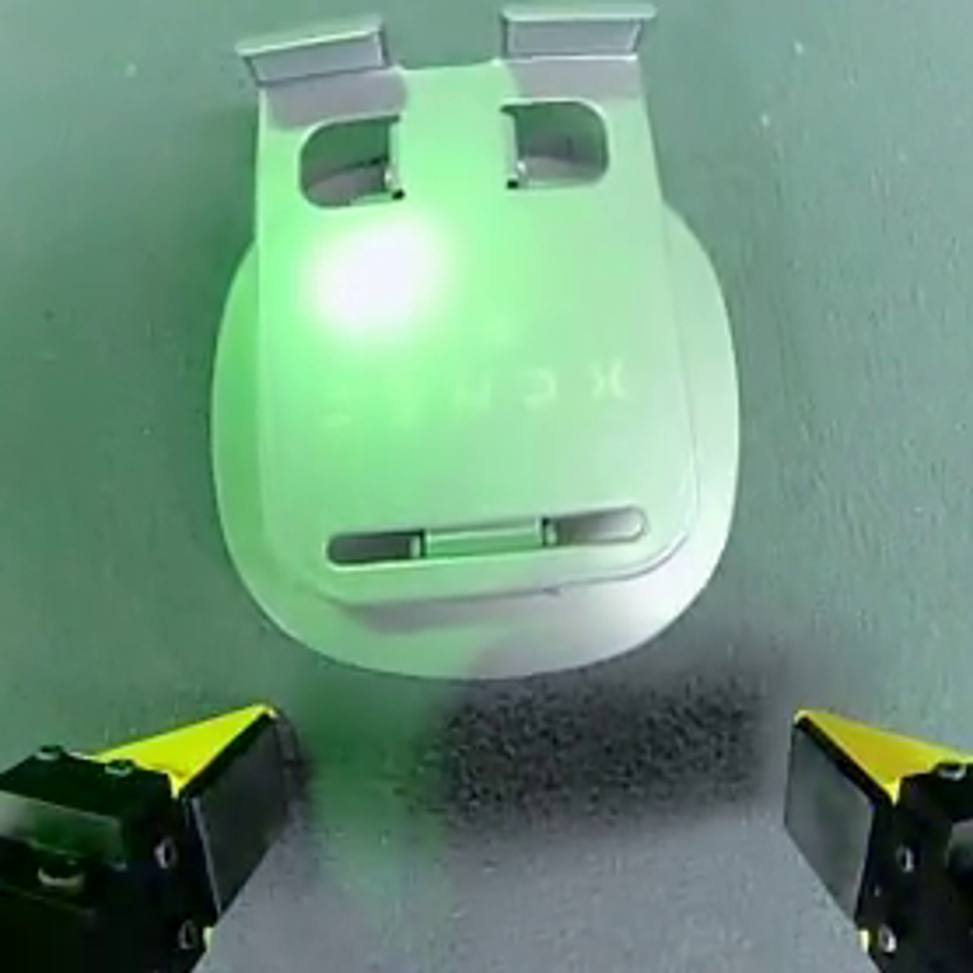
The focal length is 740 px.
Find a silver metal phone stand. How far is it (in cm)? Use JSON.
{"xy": [467, 386], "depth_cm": 9.5}
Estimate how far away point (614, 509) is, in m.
0.096
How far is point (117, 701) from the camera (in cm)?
10.8
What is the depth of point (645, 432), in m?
0.096
